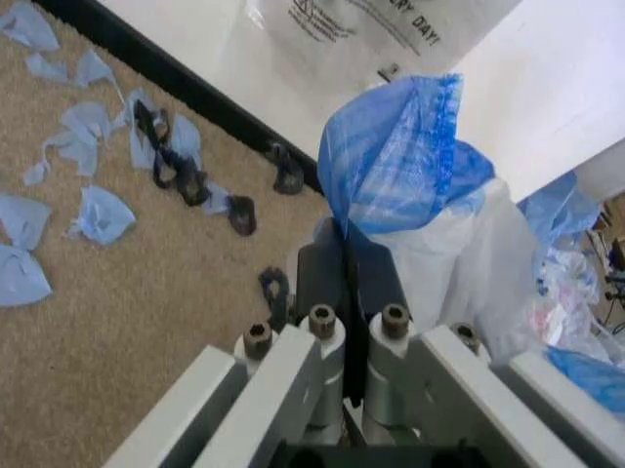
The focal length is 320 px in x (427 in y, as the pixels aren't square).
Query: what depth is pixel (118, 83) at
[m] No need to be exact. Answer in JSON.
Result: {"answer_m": 0.46}
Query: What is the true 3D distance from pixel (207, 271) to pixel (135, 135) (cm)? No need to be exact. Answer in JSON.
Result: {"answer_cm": 18}
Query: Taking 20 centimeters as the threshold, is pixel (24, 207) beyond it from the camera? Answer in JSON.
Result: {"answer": true}
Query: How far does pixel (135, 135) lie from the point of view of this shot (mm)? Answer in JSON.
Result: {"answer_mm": 452}
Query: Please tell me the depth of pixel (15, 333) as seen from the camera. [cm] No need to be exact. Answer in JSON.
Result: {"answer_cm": 31}
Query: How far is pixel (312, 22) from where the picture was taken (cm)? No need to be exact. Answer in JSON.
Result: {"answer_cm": 38}
